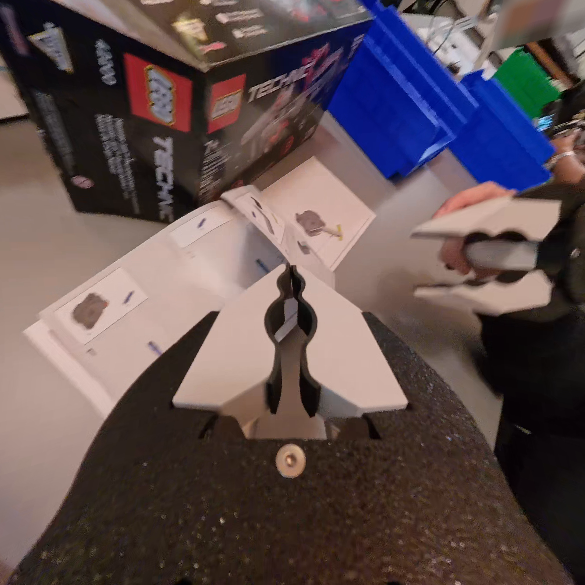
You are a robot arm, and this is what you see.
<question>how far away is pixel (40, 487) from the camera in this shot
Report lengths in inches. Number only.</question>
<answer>5.6</answer>
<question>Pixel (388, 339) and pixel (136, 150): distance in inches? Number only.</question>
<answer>7.5</answer>
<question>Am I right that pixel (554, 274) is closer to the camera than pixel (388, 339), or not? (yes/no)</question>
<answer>No</answer>
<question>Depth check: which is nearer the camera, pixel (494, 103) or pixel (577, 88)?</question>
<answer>pixel (494, 103)</answer>
